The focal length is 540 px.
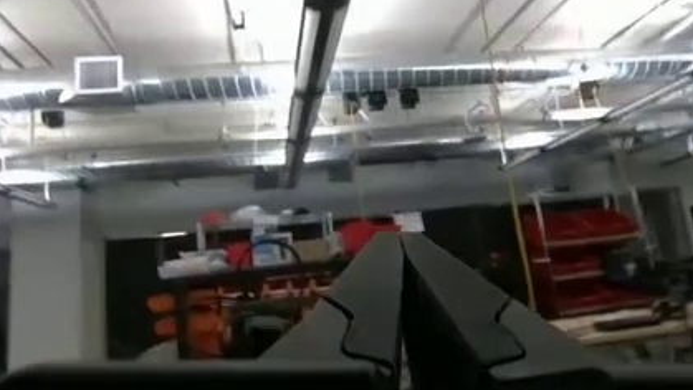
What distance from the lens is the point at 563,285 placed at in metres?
3.941

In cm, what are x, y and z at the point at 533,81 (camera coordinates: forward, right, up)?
(391.0, 137.7, 83.6)

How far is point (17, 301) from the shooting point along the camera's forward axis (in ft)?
13.247

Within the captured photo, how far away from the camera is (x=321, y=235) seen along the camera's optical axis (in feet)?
7.941

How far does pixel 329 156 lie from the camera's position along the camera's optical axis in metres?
4.314

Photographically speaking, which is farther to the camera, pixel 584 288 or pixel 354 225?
pixel 584 288

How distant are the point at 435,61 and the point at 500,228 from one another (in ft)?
4.831

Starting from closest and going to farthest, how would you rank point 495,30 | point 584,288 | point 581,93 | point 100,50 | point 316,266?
point 316,266, point 100,50, point 495,30, point 584,288, point 581,93

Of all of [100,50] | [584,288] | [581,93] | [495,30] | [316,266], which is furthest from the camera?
[581,93]

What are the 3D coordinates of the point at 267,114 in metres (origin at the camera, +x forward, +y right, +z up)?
(4.048, -0.600, 0.612)

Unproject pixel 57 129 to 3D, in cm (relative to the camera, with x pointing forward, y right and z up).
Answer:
(376.7, -205.4, 46.6)

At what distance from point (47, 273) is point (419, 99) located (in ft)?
10.475

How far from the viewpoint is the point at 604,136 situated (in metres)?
4.631

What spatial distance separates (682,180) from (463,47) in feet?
7.774

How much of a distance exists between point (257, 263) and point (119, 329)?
2.149 m

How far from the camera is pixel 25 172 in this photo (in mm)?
4042

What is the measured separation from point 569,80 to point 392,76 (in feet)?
4.413

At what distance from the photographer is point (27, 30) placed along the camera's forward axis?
2.898m

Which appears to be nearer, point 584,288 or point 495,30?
point 495,30

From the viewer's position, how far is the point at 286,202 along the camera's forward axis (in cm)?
432.6

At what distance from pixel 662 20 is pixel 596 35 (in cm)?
42.2

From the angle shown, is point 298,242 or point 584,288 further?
point 584,288

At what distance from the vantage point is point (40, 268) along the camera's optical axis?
13.555 feet
